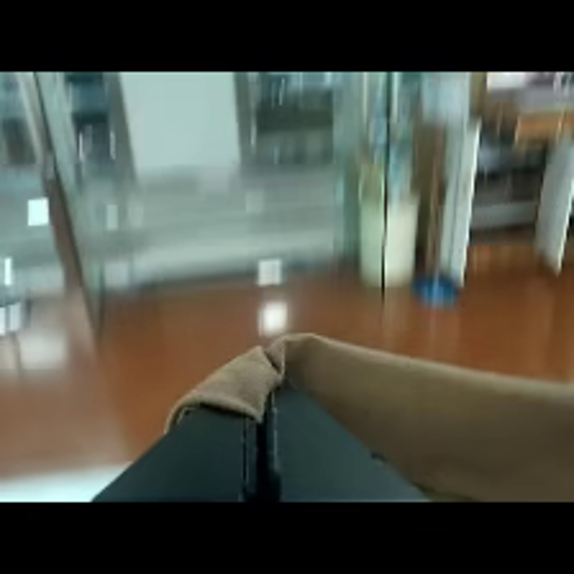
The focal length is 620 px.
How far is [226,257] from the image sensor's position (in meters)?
2.565

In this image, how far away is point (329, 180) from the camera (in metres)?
2.438

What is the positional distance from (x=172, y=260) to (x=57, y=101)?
29.29 inches

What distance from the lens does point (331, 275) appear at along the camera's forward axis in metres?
2.603

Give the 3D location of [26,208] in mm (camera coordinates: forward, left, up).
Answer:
(2301, 899, 331)

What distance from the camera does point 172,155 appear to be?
7.734ft

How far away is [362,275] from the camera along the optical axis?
256.1cm

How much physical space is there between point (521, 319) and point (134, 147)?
156.0 cm

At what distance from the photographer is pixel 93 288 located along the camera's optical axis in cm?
248.2

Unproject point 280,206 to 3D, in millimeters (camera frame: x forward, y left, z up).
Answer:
(2485, -53, 367)

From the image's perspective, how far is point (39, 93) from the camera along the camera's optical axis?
2100mm

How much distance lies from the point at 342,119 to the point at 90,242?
1087 millimetres

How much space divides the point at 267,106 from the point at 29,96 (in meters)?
0.839

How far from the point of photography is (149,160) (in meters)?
2.352

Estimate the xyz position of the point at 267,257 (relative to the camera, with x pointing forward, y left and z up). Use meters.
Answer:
(2.576, -0.001, 0.166)

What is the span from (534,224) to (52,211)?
6.471 feet

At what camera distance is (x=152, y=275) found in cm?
255.4

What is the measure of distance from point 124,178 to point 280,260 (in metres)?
0.712
